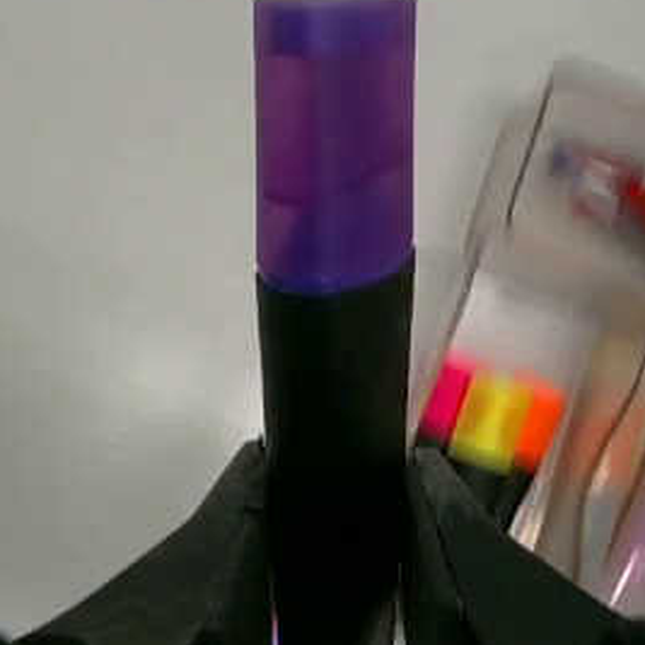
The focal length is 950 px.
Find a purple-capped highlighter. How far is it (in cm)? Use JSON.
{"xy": [332, 51], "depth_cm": 10.4}
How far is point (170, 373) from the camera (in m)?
0.405
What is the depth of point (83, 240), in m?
0.405
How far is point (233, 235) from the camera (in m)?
0.417
